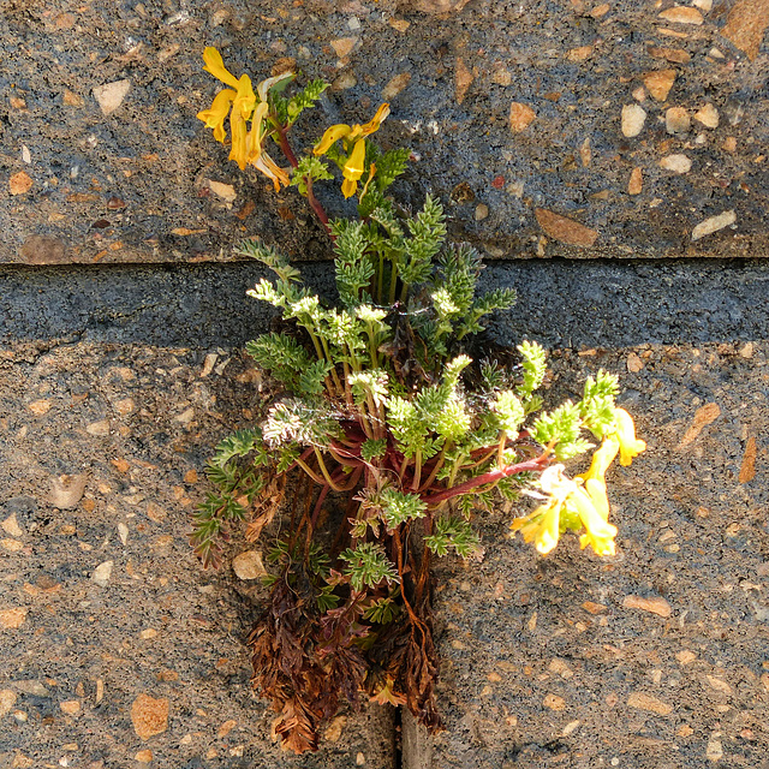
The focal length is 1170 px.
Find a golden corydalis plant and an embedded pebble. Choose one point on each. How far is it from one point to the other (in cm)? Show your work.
Golden corydalis plant: at (383, 433), depth ≈ 27.5 cm
Embedded pebble: at (565, 228), depth ≈ 30.6 cm
Difference across the image ≈ 7.1 cm
Depth difference = 30.6 - 27.5 = 3.1 cm
Total distance = √(difference across the image² + depth difference²) = √(7.1² + 3.1²) = 7.7 cm
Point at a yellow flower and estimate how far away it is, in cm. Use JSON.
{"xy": [352, 147], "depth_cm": 27.3}
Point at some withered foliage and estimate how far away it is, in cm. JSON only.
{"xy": [339, 654], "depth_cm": 29.5}
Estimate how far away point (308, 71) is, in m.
0.294
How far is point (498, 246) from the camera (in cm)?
30.8
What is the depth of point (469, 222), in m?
0.305
